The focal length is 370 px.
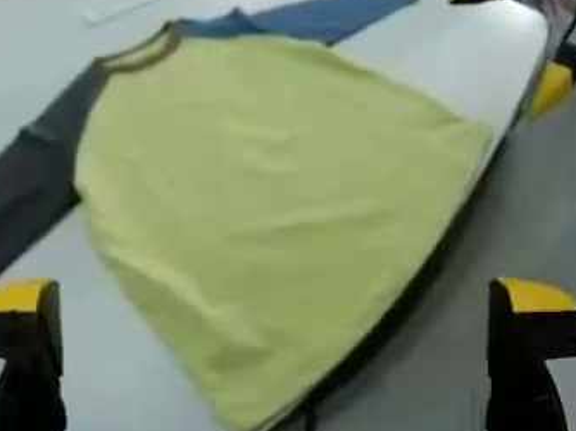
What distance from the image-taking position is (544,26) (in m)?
0.55

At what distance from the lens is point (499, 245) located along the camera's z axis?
0.29m

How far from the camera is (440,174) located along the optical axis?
32.7 centimetres

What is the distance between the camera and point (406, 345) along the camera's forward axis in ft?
0.81

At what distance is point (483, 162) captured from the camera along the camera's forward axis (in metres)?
0.34

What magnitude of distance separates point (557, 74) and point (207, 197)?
0.987ft

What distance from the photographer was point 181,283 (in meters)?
0.26

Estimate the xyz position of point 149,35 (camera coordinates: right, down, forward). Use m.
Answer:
(-0.203, -0.254, 0.456)

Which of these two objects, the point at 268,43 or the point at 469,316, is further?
the point at 268,43

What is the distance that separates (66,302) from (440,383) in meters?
0.28

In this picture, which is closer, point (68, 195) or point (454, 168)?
point (68, 195)

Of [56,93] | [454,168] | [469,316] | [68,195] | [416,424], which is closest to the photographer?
[416,424]

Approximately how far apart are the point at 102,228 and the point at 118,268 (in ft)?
0.13

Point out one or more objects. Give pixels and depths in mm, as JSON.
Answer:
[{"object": "shirt", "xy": [259, 192], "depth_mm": 311}]

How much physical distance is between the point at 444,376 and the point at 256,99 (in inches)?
12.67

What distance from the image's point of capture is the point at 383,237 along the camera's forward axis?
0.29m

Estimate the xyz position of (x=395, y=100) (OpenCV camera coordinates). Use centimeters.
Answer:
(12.3, -12.4, 38.4)

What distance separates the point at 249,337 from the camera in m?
0.24
